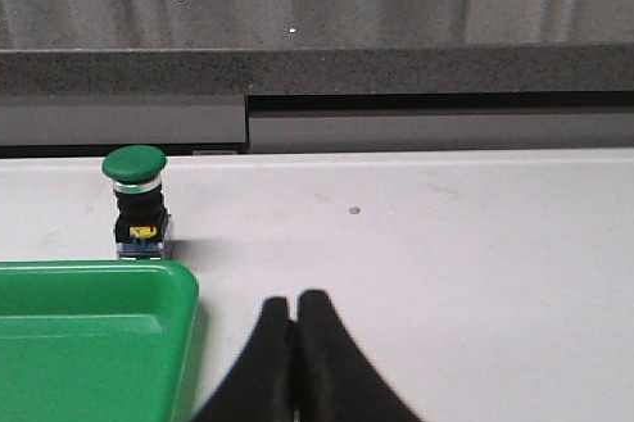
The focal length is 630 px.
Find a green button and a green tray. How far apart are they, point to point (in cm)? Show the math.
Green button: at (135, 163), depth: about 38.5 cm
Green tray: at (32, 372), depth: about 33.9 cm
Offset across the image: about 11.9 cm
Depth offset = 38.5 - 33.9 = 4.6 cm
Straight-line distance = sqrt(offset across the image^2 + depth offset^2) = sqrt(11.9^2 + 4.6^2) = 12.8 cm
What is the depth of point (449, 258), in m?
0.424
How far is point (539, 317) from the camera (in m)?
0.375
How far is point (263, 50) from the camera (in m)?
0.503
